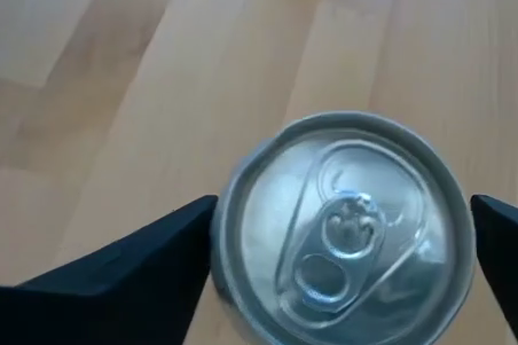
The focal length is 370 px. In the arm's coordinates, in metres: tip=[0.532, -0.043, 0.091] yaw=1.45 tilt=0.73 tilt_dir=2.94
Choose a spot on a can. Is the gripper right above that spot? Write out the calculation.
Can: at (344, 233)
Spot straight below the gripper: (340, 210)
Error right in the picture ≈ -0.003 m
Error up in the picture ≈ -0.010 m
Picture right, in the arm's axes = (cos(yaw), sin(yaw)) = (cos(1.45), sin(1.45)) = (0.121, 0.993)
Picture up, in the arm's axes = (-sin(yaw), cos(yaw)) = (-0.993, 0.121)
Move = error right × picture right + error up × picture up = -0.003 × (0.121, 0.993) + (-0.010) × (-0.993, 0.121) = (0.010, -0.004) m
New position = tip + move = (0.532, -0.043) + (0.010, -0.004) = (0.542, -0.047) m
Length of the move = √(0.010² + (-0.004)²) = 0.011 m
Lined up (within 0.02 m)? 0.011 < 0.02, so yes
